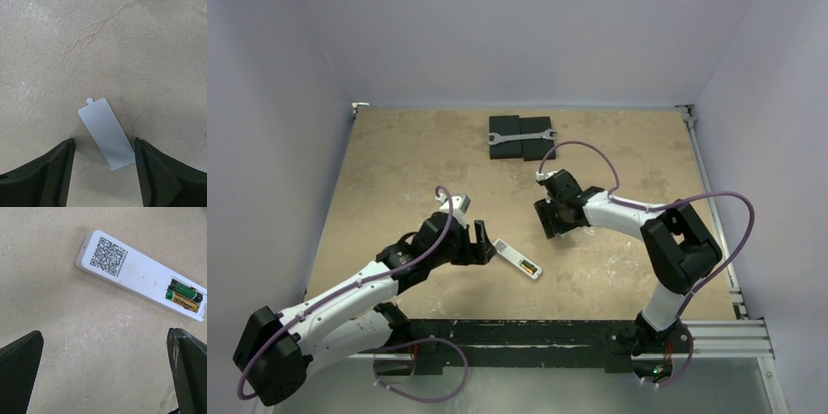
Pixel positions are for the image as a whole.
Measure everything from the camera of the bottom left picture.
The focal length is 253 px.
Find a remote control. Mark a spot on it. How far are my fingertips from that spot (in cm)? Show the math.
Where the fingertips would meet: pixel (108, 332), depth ≈ 14.8 cm
Remote control: pixel (133, 271), depth ≈ 22.6 cm
Forward = object depth − fingertip depth = 22.6 − 14.8 = 7.8 cm
Right of the fingertips ≈ 1.8 cm
Down from the fingertips ≈ -4.2 cm
Straight-line distance = √(forward² + right² + down²) = √(7.8² + 1.8² + (-4.2)²) = 9.0 cm
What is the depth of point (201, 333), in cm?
29.9
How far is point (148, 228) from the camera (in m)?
0.255
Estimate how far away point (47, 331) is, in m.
0.217
